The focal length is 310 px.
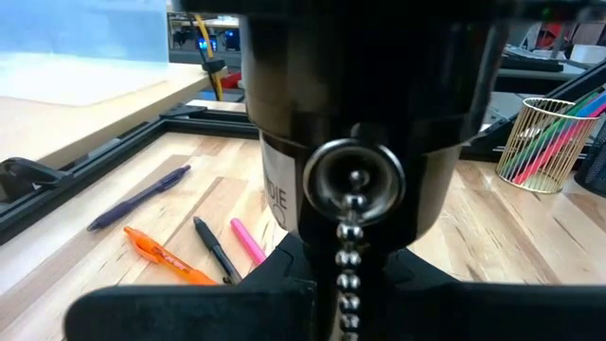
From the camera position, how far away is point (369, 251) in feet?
0.21

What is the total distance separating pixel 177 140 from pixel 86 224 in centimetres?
16.7

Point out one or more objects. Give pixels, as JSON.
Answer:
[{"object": "bead pull chain", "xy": [349, 256]}]

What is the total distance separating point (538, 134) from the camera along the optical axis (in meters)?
0.36

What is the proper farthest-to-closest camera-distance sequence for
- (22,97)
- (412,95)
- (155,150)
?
(22,97), (155,150), (412,95)

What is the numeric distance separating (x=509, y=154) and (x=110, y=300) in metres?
0.44

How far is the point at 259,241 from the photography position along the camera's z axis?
0.26 meters

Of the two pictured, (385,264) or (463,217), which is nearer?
(385,264)

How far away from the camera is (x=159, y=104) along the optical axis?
0.50 metres

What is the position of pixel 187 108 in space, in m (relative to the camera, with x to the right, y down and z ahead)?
(-0.193, -0.104, 0.497)

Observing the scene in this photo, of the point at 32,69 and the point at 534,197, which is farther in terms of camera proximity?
the point at 32,69

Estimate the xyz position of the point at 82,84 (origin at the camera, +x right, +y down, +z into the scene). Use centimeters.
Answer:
(-39.8, -15.7, 54.1)

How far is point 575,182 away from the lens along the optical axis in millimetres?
357

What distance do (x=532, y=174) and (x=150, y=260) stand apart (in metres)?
0.42

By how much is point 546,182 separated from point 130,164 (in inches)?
19.23

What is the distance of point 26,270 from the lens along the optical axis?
0.23 meters

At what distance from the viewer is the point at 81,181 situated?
0.33 metres

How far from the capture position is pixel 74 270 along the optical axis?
9.21 inches
